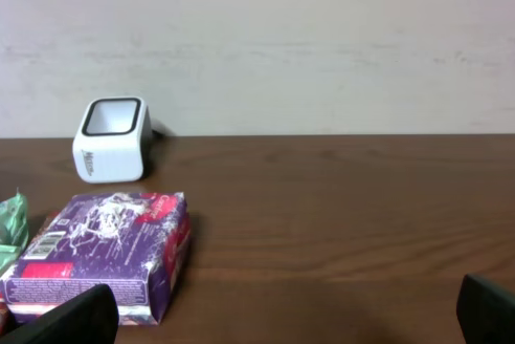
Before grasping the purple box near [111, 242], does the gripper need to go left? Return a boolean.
True
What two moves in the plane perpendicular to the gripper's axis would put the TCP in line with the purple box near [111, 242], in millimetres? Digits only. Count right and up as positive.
(-138, -84)
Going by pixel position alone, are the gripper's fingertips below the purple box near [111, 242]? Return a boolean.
True
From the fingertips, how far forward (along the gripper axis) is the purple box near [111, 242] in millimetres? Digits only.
159
